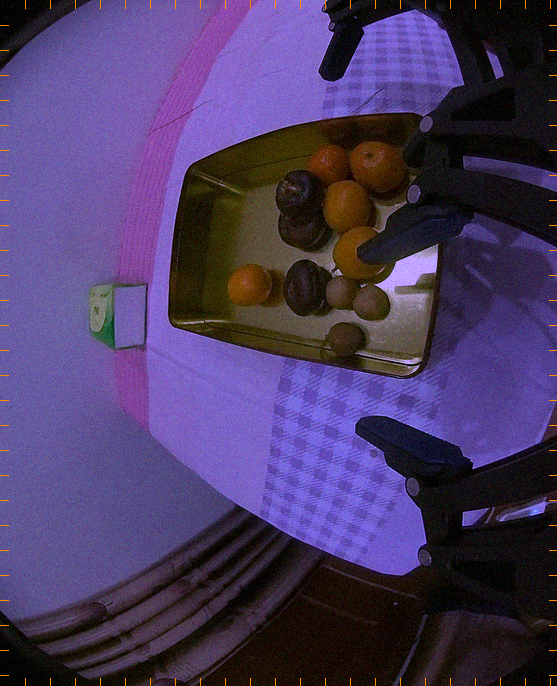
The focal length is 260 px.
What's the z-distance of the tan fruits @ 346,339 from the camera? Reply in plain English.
I'd say 7.1 in.

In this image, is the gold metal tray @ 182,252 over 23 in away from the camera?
No

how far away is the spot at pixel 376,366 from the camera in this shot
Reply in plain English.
Depth: 6.1 in.

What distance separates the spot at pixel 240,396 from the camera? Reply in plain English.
I'd say 10.6 in.

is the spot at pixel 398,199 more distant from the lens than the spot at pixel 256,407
No

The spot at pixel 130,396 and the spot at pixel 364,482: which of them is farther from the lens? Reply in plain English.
My answer is the spot at pixel 130,396.

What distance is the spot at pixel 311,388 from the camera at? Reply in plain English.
Estimated at 8.8 in.

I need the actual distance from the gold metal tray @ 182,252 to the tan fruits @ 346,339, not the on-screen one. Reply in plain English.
Straight line: 7.2 in.

